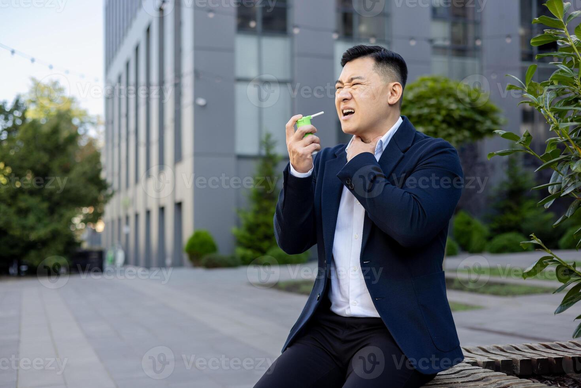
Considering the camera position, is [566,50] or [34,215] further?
[34,215]

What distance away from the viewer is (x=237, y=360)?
5.67 m

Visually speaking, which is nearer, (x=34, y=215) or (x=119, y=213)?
(x=34, y=215)

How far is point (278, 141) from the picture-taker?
2131 cm

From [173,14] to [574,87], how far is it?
23.1 m

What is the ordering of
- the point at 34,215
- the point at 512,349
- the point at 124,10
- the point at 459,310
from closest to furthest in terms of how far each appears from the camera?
the point at 512,349 < the point at 459,310 < the point at 34,215 < the point at 124,10

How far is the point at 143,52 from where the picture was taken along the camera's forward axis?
3005cm

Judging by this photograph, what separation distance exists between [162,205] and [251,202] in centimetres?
665

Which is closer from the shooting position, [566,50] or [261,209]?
[566,50]

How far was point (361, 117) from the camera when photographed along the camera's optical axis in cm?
214

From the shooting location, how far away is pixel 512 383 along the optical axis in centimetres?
190

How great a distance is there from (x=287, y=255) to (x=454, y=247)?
18.5 feet

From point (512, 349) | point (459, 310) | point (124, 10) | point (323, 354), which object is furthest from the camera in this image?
point (124, 10)

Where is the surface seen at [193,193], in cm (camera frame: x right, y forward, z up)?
(-335, 2062, 2)

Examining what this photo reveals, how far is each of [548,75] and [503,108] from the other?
2.03 meters

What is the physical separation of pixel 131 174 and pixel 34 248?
51.2 feet

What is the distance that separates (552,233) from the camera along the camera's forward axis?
2084 cm

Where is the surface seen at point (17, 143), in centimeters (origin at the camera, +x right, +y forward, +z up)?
(-846, 1856, 155)

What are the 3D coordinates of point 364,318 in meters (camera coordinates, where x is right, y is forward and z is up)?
(0.25, 2.01, -0.42)

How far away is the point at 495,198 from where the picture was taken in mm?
22875

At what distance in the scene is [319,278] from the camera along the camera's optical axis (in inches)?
85.4

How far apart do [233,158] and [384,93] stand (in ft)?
62.1

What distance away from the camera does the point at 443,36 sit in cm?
2323
